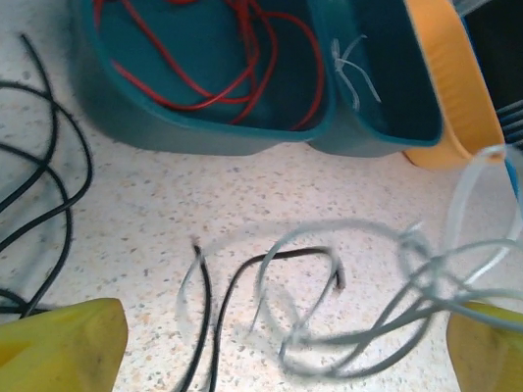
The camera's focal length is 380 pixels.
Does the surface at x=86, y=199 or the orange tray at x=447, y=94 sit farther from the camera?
the orange tray at x=447, y=94
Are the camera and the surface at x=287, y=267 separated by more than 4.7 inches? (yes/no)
yes
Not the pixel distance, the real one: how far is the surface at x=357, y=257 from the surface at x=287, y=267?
3.3 inches
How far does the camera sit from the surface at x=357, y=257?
13.0 inches
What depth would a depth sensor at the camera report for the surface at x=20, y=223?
7.4 inches
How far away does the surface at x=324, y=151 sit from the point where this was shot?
13.3 inches
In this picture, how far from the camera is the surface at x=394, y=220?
15.0 inches
